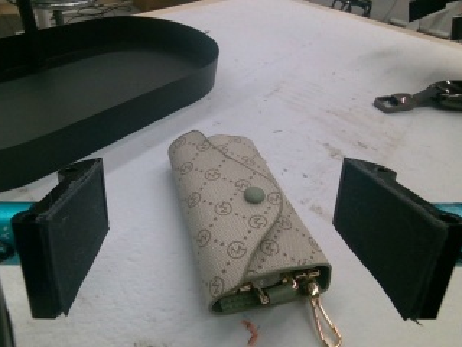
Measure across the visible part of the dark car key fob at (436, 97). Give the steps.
Actual size ≈ 2.6 cm
Edge pixels: (436, 83), (436, 107)
Apparent size = 107 − 83 = 24 px
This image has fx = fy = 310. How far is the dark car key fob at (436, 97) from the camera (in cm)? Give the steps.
Distance from the camera = focal length × actual size / apparent size = 310 × 2.6 / 24 = 33.6 cm
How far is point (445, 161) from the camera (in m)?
0.250
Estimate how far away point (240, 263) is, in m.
0.132
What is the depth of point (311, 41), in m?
0.458
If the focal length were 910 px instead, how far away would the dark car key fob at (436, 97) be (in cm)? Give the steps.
Distance from the camera = focal length × actual size / apparent size = 910 × 2.6 / 24 = 98.6 cm
